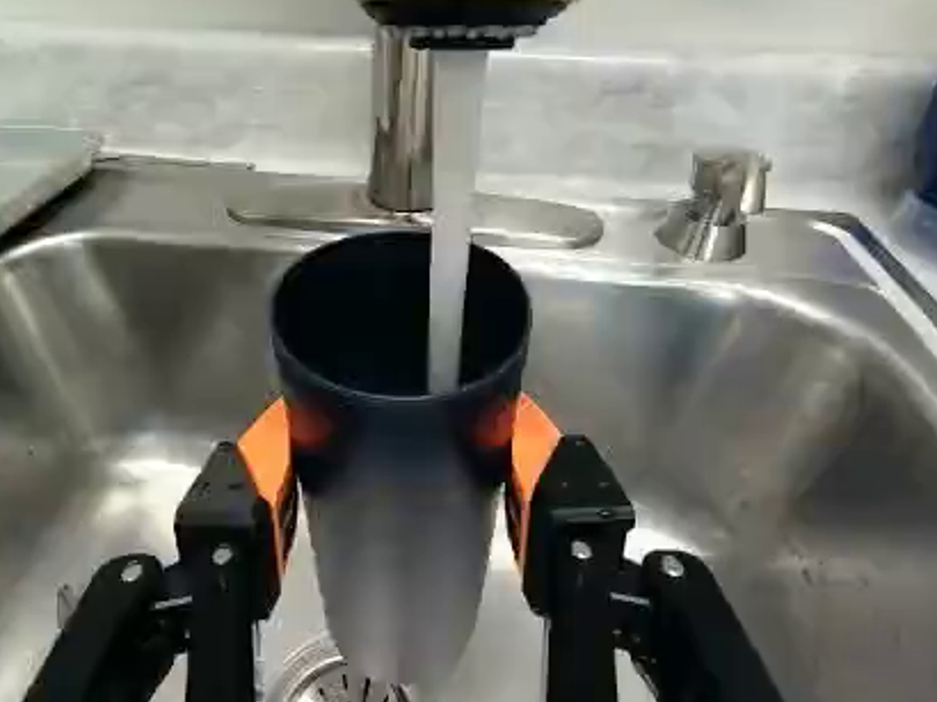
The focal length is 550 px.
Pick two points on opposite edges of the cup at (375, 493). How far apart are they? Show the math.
Real size ≈ 15.4 cm
Opposite edges: (351, 662), (413, 232)
Size in the image = √((413 − 351)² + (662 − 232)²) = 434 px
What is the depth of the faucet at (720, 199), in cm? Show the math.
Real size ≈ 6.9 cm
Opposite edges: (690, 260), (745, 152)
Size in the image = √((745 − 690)² + (260 − 152)²) = 121 px
Depth = focal length × real size ÷ size in the image = 550 × 6.9 ÷ 121 = 31.4 cm
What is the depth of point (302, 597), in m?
0.390
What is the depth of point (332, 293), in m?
0.169
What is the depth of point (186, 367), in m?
0.420
